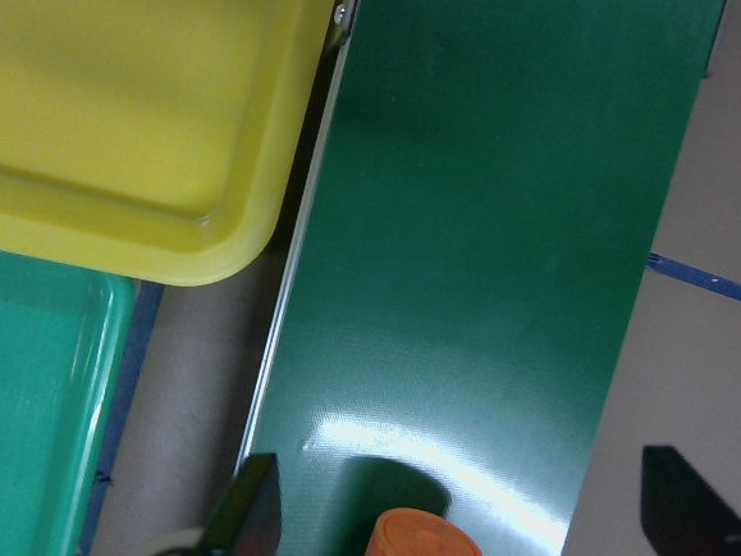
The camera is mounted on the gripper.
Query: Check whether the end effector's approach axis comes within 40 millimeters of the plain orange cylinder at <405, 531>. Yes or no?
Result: no
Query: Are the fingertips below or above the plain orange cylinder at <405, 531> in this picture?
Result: above
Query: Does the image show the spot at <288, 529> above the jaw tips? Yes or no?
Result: no
